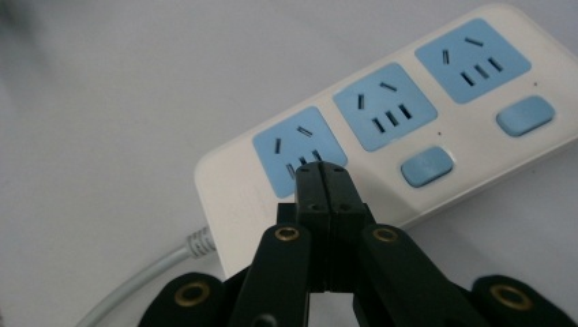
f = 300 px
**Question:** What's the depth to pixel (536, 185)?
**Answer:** 5.1 in

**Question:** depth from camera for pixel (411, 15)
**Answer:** 6.9 in

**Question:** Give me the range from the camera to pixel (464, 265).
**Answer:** 5.0 in

